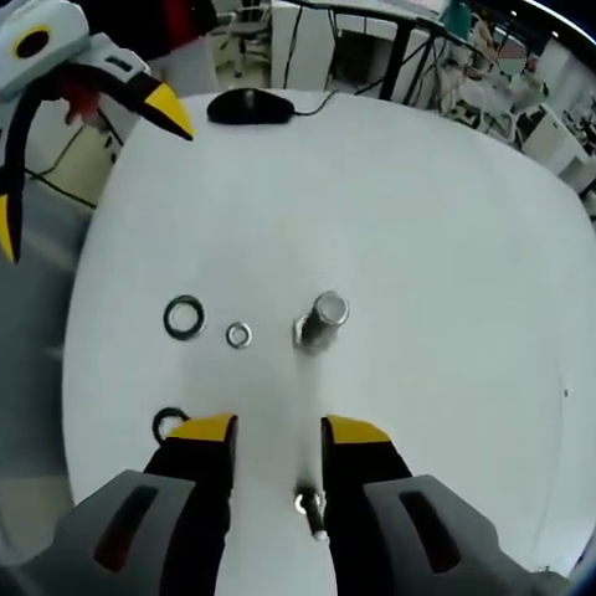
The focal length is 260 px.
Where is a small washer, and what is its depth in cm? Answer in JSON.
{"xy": [179, 334], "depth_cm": 19.1}
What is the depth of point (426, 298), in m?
0.200
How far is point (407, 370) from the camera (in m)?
0.182
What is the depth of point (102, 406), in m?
0.174
